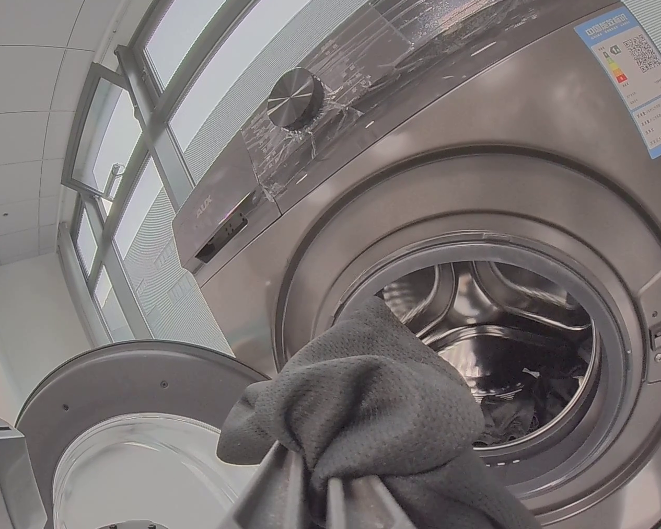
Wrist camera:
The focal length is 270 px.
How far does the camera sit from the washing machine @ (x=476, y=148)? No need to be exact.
19 cm.
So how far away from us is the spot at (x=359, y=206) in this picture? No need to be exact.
25 cm.
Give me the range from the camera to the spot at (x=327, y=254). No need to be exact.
28 cm.
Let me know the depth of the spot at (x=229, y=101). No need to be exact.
124 cm.
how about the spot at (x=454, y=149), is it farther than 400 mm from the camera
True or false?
False.
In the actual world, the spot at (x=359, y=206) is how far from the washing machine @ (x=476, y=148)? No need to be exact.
11 cm.
